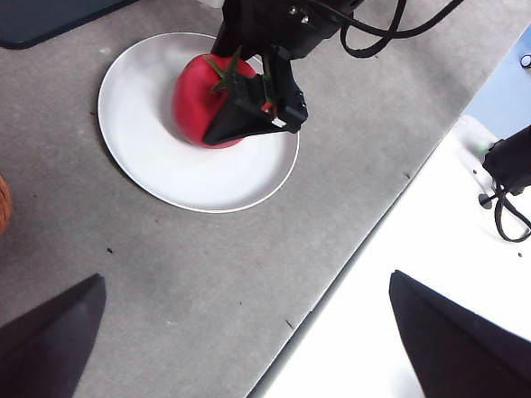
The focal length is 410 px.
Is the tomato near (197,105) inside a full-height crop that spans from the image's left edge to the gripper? yes
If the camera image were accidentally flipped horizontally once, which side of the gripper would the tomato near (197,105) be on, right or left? right
